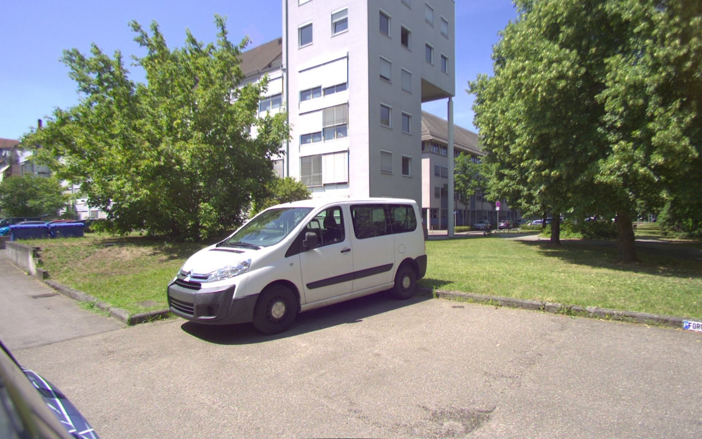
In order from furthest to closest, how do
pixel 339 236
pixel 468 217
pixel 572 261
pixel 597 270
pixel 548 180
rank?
pixel 468 217 → pixel 572 261 → pixel 548 180 → pixel 597 270 → pixel 339 236

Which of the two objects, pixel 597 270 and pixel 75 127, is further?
pixel 75 127

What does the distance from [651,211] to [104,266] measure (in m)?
17.3

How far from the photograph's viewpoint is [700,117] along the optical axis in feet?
27.2

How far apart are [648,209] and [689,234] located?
60.4 ft

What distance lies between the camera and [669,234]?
26.6 m

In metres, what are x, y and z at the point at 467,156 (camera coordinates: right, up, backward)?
(16.83, 8.32, -50.46)

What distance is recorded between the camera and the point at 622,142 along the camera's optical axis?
9.56 m

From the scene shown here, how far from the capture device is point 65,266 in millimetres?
10290

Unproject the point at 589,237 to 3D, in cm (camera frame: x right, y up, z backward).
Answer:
(1544, -117, -2305)

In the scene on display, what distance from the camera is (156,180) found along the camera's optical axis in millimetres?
12576

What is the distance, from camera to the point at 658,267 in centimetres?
1025

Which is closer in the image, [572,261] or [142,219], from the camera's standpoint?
[572,261]

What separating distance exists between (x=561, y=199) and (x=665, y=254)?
17.1 ft

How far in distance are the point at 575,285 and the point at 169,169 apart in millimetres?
12579

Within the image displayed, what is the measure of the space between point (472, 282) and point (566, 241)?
17.6m

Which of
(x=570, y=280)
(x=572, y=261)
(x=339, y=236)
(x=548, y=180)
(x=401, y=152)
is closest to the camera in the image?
(x=339, y=236)

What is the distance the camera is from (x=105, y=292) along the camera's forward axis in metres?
7.44

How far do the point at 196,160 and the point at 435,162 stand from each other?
4421 cm

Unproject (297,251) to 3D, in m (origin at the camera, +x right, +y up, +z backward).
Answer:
(-0.68, -0.45, -5.09)

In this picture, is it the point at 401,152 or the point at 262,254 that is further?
the point at 401,152

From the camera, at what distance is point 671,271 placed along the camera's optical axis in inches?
375

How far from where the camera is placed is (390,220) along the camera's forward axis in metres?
6.76
